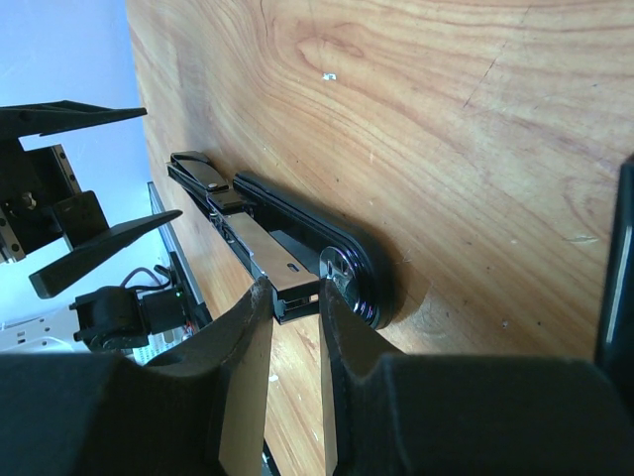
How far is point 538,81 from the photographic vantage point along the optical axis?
8.3 centimetres

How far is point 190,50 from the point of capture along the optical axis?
315 mm

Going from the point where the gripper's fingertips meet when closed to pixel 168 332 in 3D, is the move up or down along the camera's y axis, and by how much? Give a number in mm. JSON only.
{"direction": "down", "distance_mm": 131}

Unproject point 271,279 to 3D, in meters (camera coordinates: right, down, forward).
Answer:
(-0.017, 0.017, 0.152)

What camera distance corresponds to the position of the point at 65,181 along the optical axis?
0.333 meters

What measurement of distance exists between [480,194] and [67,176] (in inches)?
13.78

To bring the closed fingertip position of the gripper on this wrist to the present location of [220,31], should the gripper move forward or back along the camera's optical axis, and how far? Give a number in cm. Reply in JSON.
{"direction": "forward", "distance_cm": 9.6}

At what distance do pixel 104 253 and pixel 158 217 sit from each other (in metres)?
0.052

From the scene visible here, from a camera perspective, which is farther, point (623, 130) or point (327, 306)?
point (327, 306)

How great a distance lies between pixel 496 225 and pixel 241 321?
7.1 cm

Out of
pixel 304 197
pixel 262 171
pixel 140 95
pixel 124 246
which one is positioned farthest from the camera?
pixel 140 95

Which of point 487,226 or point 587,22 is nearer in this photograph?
point 587,22

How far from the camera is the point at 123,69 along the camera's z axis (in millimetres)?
638

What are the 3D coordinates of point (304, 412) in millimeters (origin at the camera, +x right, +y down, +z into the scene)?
(-6, 120, 260)

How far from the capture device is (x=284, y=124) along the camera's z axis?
19.4 cm

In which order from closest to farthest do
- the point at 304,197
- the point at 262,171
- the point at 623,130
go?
1. the point at 623,130
2. the point at 304,197
3. the point at 262,171

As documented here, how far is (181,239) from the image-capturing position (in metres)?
0.566

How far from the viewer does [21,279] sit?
0.736 m

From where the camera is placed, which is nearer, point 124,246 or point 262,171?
point 262,171

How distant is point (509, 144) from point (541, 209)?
0.057 feet

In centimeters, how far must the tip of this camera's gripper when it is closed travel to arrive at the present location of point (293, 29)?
11.1

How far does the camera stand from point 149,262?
899mm

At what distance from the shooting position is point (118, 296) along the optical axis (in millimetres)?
545

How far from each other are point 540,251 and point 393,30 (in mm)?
77

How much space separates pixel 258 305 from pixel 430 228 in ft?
0.191

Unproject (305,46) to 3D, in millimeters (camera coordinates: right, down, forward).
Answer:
(-4, -80, 162)

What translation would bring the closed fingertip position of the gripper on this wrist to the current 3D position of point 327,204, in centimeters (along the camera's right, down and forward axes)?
(1.2, -3.3, 2.5)
